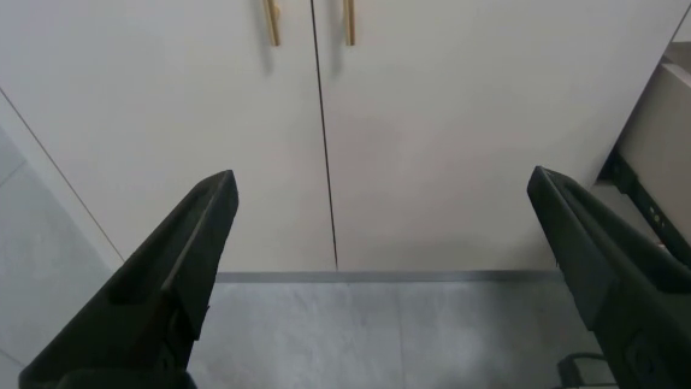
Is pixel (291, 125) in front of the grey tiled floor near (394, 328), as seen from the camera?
yes
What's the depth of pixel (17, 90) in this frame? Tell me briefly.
It's roughly 45.8 centimetres from the lens.
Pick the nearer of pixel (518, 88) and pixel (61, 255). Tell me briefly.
Pixel (518, 88), I think.
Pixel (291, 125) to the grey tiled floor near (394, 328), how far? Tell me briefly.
Around 43.3 centimetres.
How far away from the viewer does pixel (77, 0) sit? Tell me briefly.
Approximately 38.9 centimetres.
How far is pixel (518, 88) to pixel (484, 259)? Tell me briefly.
It's about 31.8 centimetres.
